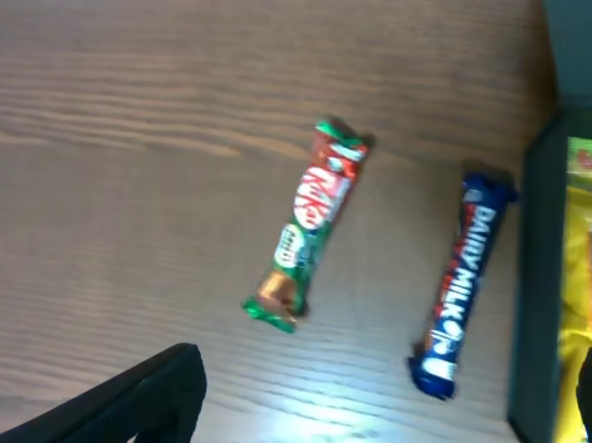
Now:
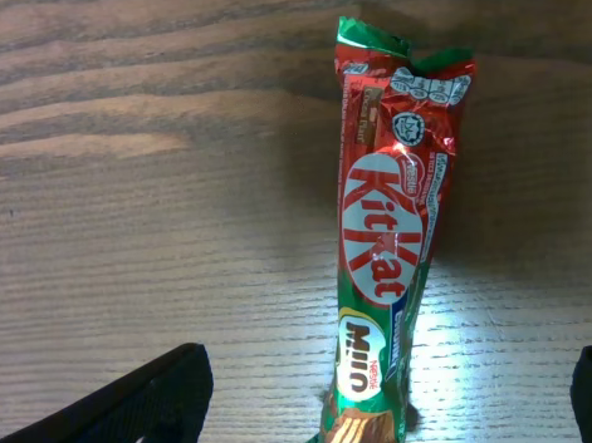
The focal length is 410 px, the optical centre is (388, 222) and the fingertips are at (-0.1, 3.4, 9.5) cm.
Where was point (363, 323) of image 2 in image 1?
[293, 230]
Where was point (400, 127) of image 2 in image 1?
[331, 163]
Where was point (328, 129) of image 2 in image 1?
[306, 161]
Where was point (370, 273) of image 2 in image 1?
[305, 213]
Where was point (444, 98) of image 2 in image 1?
[351, 157]
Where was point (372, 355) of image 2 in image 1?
[294, 247]
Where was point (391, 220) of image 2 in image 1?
[319, 195]
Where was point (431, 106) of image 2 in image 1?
[346, 159]
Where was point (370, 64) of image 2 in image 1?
[325, 138]
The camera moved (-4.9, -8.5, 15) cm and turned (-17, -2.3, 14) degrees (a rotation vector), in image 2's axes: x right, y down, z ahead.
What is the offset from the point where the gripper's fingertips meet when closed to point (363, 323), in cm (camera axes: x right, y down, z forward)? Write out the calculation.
Same point in image 1: (293, 230)
Lens distortion: small
Corrected for the turn = (293, 230) rotated by (17, 2.3, -14) degrees = (297, 129)
Parallax in y = 129 − 323 = -194 px
Pixels from centre = 129 − 222 = -93 px
Depth = (focal length × move down − pixels from centre × move ahead) ÷ parallax = (410 × (-8.5) − (-93) × 15) ÷ (-194) = (-3485 − (-1395)) ÷ (-194) = -2090 ÷ (-194) = 10.8 cm
Right of the camera = (x − centre x) × depth ÷ focal length = (363 − 388) × 10.8 ÷ 410 = -0.7 cm
Down from the camera = (y − centre y) × depth ÷ focal length = (323 − 222) × 10.8 ÷ 410 = 2.7 cm
From the fingertips = (right, down, depth) − fingertips = (-0.7, 2.7, 10.8) − (-0.1, 3.4, 9.5) = (-0.6, -0.7, 1.3) cm
Between the fingers? maybe
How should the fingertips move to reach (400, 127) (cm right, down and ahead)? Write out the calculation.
Same point in image 1: (331, 163)
Lens distortion: small
Corrected for the turn = (331, 163) rotated by (17, 2.3, -14) degrees = (314, 47)
Parallax in x = 314 − 400 = -86 px
Pixels from centre = 314 − 388 = -74 px
Depth = (focal length × move right − pixels from centre × move ahead) ÷ parallax = (410 × (-4.9) − (-74) × 15) ÷ (-86) = (-2009 − (-1110)) ÷ (-86) = -899 ÷ (-86) = 10.5 cm
Right of the camera = (x − centre x) × depth ÷ focal length = (400 − 388) × 10.5 ÷ 410 = 0.3 cm
Down from the camera = (y − centre y) × depth ÷ focal length = (127 − 222) × 10.5 ÷ 410 = -2.4 cm
From the fingertips = (right, down, depth) − fingertips = (0.3, -2.4, 10.5) − (-0.1, 3.4, 9.5) = (0.4, -5.8, 1.0) cm
Between the fingers? no
